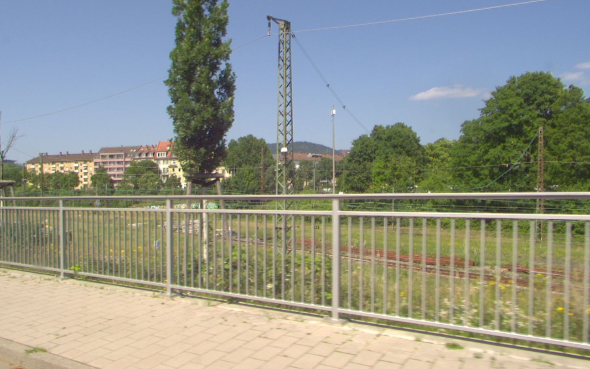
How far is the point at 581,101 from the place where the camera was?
72.0 metres

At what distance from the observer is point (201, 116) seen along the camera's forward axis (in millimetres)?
7640

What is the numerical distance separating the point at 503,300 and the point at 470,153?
51.8 m

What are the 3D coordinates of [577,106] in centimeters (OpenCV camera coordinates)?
(4220, -1118, 7098)

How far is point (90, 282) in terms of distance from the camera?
689 cm

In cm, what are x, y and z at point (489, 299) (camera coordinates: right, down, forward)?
(1371, 784, 3263)

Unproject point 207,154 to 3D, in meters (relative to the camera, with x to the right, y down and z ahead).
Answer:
(-1.57, -0.51, 7.90)

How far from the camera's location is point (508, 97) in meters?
77.0

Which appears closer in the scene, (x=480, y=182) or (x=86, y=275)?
(x=86, y=275)

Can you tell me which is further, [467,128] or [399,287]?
[467,128]

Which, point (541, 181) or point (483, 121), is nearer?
point (541, 181)

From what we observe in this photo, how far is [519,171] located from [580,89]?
14.3m

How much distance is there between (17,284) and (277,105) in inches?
662

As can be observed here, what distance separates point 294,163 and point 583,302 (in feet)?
80.5

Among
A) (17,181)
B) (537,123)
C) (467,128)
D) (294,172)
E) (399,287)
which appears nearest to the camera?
(17,181)

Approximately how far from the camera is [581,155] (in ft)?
225

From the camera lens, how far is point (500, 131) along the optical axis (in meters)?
74.5

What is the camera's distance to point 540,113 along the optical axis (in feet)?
250

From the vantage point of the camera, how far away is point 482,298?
107 feet

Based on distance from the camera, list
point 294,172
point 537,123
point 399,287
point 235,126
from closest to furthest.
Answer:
point 235,126, point 294,172, point 399,287, point 537,123

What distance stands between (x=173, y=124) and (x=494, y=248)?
6082 centimetres

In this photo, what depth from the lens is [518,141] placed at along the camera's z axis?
75.3m

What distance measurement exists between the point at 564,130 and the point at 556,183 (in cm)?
791
